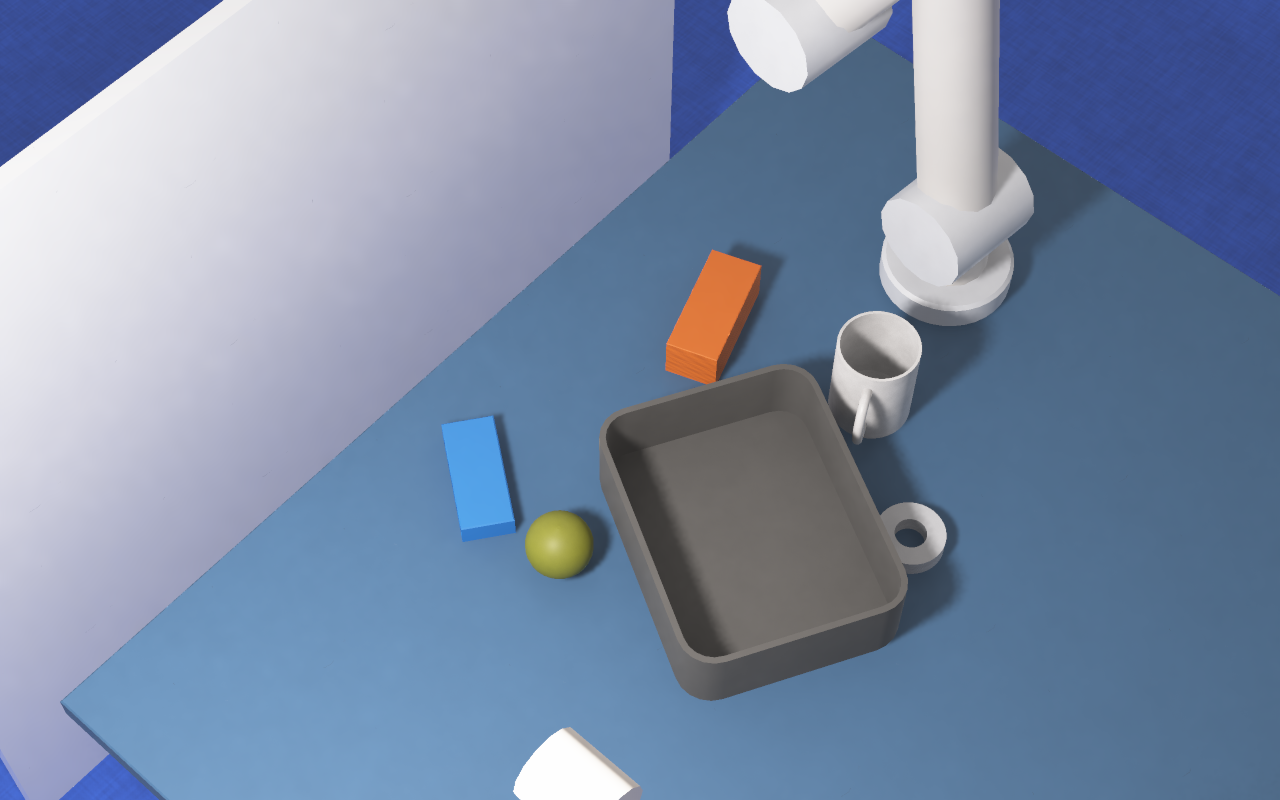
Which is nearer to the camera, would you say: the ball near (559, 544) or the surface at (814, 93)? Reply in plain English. The closer one is the ball near (559, 544).
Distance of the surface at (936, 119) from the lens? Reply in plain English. About 2.08m.
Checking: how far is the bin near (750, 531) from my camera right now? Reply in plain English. The camera is 2.14m from the bin near (750, 531).
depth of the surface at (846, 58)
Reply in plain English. 2.48m from the camera.
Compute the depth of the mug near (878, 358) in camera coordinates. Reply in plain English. I'd say 2.23m.
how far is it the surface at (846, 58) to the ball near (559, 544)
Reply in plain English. Close to 0.74m.
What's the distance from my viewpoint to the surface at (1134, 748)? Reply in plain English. I'd estimate 2.02m.
